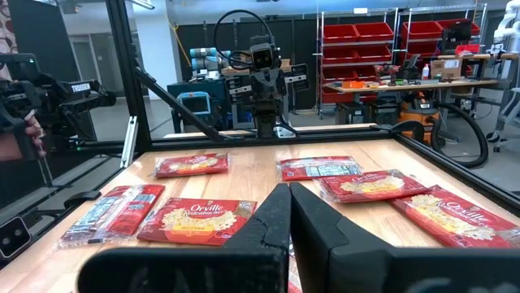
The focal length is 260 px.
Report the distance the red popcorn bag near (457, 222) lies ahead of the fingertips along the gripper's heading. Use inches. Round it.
~8 inches

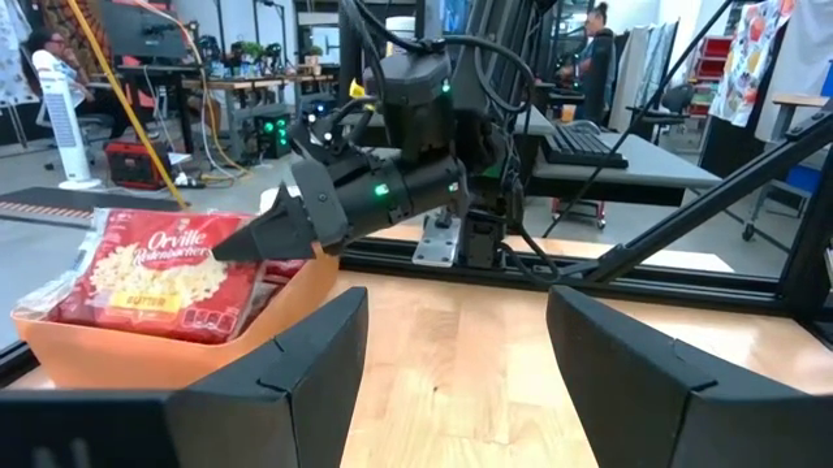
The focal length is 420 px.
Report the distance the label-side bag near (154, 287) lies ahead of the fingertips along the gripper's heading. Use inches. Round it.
~8 inches

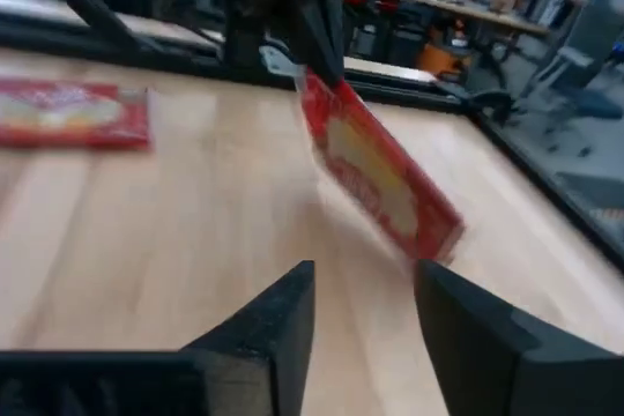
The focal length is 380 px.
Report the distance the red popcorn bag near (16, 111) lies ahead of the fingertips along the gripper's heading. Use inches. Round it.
~9 inches

